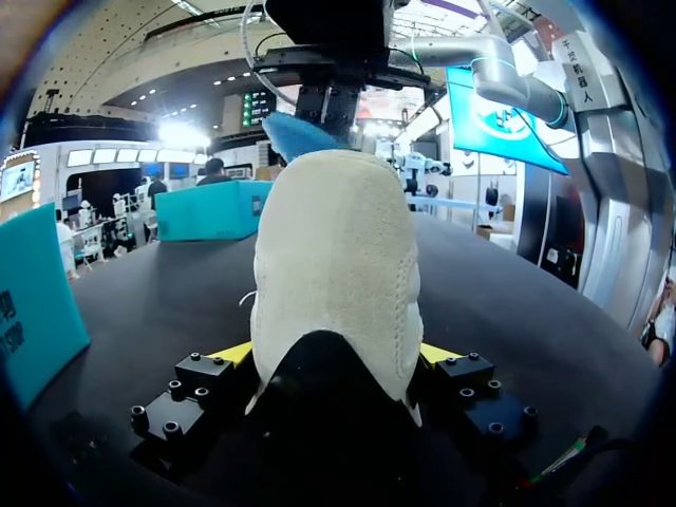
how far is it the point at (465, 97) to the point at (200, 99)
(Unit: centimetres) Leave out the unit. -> 641.6
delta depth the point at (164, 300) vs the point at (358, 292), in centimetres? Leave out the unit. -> 13.7
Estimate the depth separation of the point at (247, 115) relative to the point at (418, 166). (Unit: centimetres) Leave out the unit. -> 218.1
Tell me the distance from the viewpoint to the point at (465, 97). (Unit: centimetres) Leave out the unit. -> 102.6
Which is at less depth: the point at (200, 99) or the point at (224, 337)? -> point at (224, 337)
